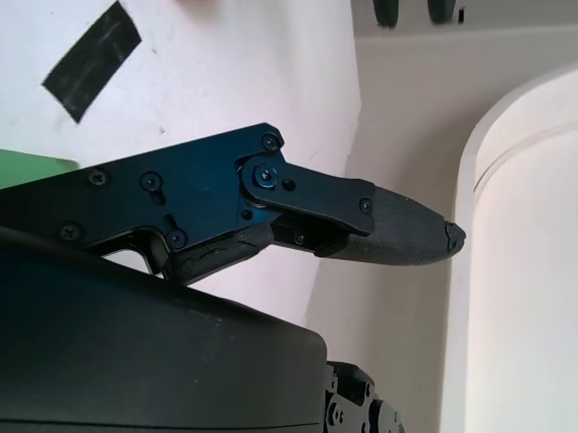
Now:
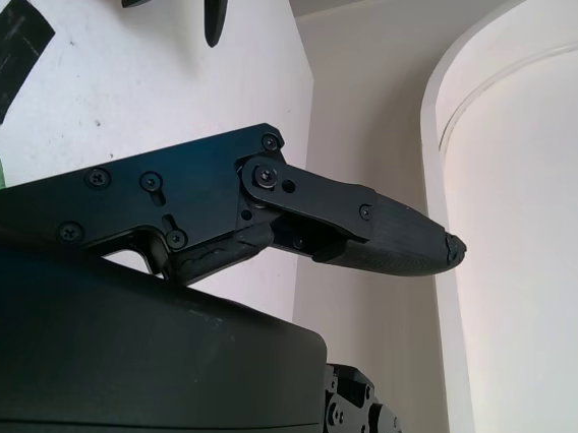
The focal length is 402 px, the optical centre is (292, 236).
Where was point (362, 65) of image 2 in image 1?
[411, 98]
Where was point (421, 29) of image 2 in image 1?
[476, 73]
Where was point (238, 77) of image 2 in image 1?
[293, 95]
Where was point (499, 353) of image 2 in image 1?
[498, 413]
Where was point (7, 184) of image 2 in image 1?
hidden
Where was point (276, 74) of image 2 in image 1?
[327, 95]
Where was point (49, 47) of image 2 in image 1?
[133, 54]
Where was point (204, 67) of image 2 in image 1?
[265, 83]
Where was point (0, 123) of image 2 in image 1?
[77, 123]
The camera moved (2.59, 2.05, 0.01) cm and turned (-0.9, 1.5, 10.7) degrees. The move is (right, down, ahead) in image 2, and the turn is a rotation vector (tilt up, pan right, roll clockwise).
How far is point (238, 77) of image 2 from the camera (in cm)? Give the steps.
In image 1: (293, 95)
Lens distortion: small
With the camera's turn undone = (293, 95) rotated by (0.9, -1.5, -10.7) degrees = (256, 91)
Disparity in x = 256 - 238 = 18 px
Pixels from centre = 256 - 292 = -36 px
Depth = (focal length * move right - pixels from centre * move ahead) / disparity = (402 * 2.59 - (-36) * 0.01) / 18 = (1041.18 - (-0.36)) / 18 = 1041.54 / 18 = 57.9 cm
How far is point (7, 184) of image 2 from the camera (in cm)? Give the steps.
In image 1: hidden, so can't triangulate
Estimated depth ~ 23.3 cm
